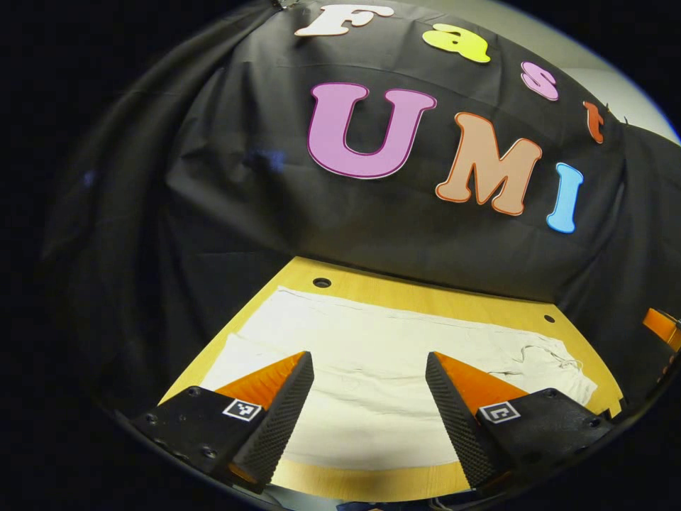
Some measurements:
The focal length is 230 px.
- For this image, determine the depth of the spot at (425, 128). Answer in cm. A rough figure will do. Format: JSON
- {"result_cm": 45}
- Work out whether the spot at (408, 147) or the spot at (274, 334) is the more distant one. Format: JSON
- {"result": "spot at (408, 147)"}
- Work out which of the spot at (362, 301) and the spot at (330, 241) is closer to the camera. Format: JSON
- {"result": "spot at (362, 301)"}
